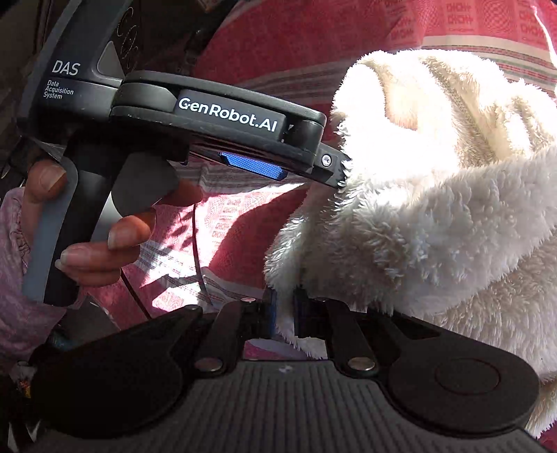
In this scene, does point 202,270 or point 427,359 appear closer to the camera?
point 427,359

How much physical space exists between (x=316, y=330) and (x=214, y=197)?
0.465 metres

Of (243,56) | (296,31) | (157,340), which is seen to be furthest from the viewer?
(243,56)

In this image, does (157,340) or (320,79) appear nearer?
(157,340)

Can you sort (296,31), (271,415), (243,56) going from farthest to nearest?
(243,56)
(296,31)
(271,415)

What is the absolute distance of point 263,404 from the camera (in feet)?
0.145

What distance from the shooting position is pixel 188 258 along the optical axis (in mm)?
480

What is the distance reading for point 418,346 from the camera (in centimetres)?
5.9

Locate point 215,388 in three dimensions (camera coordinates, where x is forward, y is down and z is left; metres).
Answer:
(0.048, 0.035, 0.015)

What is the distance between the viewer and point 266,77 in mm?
529

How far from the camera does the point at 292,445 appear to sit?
3.3 cm

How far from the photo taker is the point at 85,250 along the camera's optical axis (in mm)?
106

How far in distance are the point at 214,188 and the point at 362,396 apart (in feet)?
1.752

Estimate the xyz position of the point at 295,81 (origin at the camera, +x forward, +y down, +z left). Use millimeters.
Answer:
(486, -310, -23)

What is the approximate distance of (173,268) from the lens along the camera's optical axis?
49.0cm

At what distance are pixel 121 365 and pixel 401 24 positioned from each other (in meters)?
0.440

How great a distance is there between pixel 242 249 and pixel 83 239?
0.304 metres

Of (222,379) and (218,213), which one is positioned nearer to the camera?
(222,379)

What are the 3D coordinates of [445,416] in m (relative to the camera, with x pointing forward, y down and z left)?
(0.033, 0.037, -0.032)

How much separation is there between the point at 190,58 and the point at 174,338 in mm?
1115

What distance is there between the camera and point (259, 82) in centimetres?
55.5

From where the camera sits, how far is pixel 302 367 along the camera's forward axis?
57mm

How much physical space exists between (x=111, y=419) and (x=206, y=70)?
2.662 ft
